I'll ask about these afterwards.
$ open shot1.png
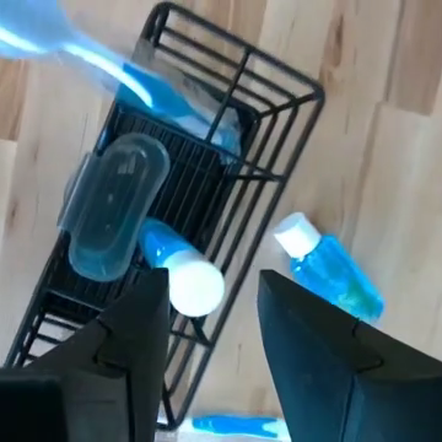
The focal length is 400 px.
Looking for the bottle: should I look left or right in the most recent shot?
Right
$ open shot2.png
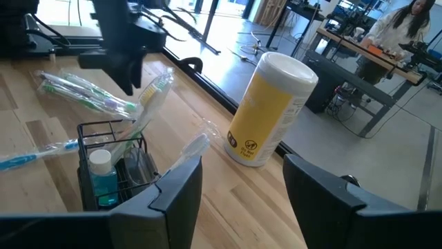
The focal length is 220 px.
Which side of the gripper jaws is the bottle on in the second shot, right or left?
Left
